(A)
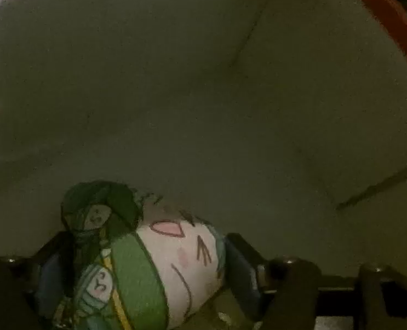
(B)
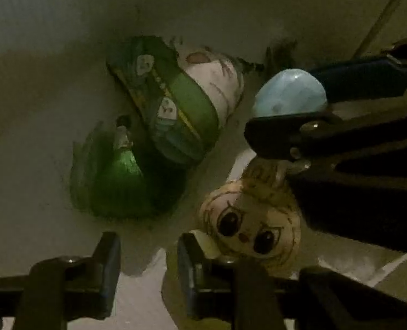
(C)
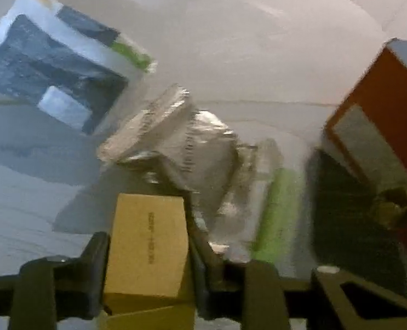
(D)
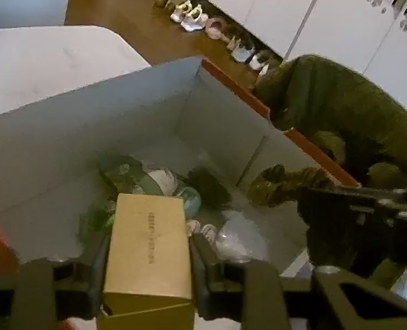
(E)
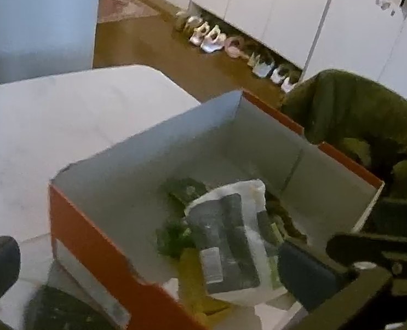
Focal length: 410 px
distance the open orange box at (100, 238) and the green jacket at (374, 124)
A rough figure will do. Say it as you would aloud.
Six hundred ninety-two millimetres
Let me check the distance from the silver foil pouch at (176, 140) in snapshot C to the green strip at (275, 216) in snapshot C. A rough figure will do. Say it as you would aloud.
Ninety-three millimetres
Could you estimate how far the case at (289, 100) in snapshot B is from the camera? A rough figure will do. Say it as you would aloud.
One hundred seventy-one millimetres
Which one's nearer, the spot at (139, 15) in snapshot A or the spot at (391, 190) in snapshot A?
The spot at (139, 15) in snapshot A
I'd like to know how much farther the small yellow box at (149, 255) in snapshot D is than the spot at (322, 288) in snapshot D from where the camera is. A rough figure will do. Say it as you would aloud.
Forty-three millimetres
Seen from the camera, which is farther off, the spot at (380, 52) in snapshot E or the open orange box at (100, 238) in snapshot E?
The spot at (380, 52) in snapshot E
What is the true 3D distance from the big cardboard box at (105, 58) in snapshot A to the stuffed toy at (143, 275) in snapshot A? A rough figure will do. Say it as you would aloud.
Seventy-six millimetres
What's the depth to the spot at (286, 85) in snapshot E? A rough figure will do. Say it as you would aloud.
Two thousand two hundred ninety-eight millimetres
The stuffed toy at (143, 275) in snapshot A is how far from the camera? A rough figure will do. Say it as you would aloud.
One hundred twenty-two millimetres
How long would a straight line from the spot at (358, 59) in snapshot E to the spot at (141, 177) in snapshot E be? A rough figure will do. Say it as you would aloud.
One thousand seven hundred ninety-nine millimetres
